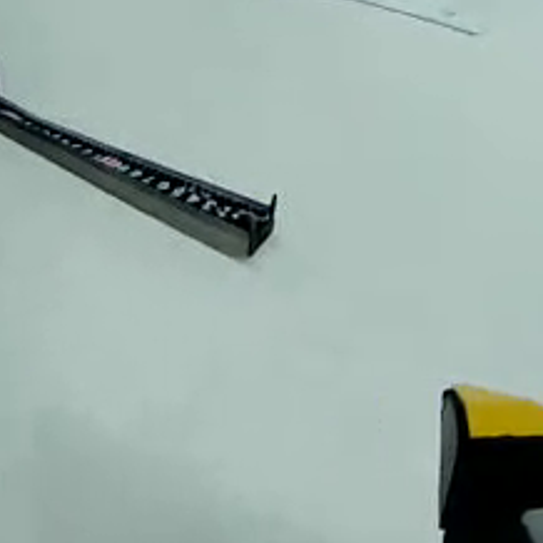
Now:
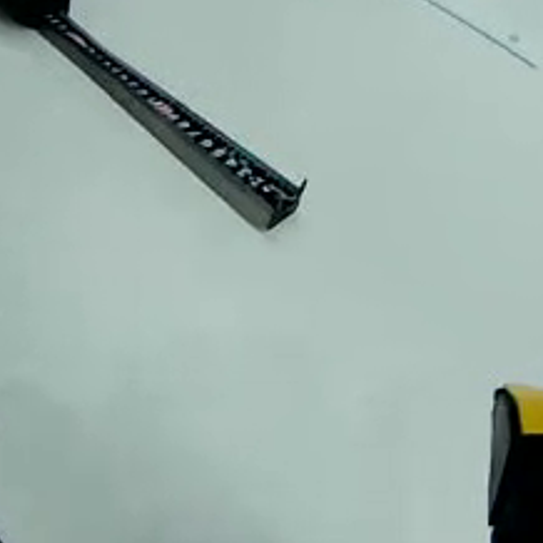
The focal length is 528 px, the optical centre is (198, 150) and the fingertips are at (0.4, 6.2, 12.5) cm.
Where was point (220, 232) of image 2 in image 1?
[196, 270]
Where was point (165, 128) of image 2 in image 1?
[118, 181]
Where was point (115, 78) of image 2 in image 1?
[57, 144]
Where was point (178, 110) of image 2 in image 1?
[126, 161]
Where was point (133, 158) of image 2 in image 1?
[92, 218]
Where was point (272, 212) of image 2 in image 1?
[249, 238]
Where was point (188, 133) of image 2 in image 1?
[142, 180]
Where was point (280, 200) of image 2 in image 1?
[253, 223]
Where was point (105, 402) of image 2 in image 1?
[110, 455]
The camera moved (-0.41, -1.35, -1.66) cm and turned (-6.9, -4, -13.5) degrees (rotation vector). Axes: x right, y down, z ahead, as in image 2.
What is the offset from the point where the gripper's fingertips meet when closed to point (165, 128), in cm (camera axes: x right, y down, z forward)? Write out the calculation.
In image 1: (118, 181)
Lens distortion: small
Without the rotation = (118, 181) rotated by (6.9, 4, 13.5) degrees = (157, 103)
Shift in y = 103 - 128 = -25 px
Pixels from centre = 103 - 150 = -47 px
Depth = (focal length · move down - pixels from centre · move ahead) / shift = (528 · (-1.35) - (-47) · (-1.66)) / (-25) = (-712.8 - 78.02) / (-25) = -790.82 / (-25) = 31.6 cm
Right of the camera = (x - centre x) · depth / focal length = (165 - 198) · 31.6 / 528 = -2.0 cm
Down from the camera = (y - centre y) · depth / focal length = (128 - 150) · 31.6 / 528 = -1.3 cm
From the fingertips = (right, down, depth) - fingertips = (-2.0, -1.3, 31.6) - (0.4, 6.2, 12.5) = (-2.4, -7.5, 19.1) cm
Between the fingers? no
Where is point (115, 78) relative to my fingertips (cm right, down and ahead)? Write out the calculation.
In image 1: (57, 144)
Lens distortion: small
Without the rotation = (57, 144) rotated by (6.9, 4, 13.5) degrees = (107, 53)
Shift in y = 53 - 78 = -25 px
Pixels from centre = 53 - 150 = -97 px
Depth = (focal length · move down - pixels from centre · move ahead) / shift = (528 · (-1.35) - (-97) · (-1.66)) / (-25) = (-712.8 - 161.02) / (-25) = -873.82 / (-25) = 35.0 cm
Right of the camera ≈ -5.6 cm
Down from the camera ≈ -4.9 cm
From the fingertips = (right, down, depth) - fingertips = (-5.6, -4.9, 35.0) - (0.4, 6.2, 12.5) = (-6.0, -11.1, 22.5) cm
Between the fingers? no
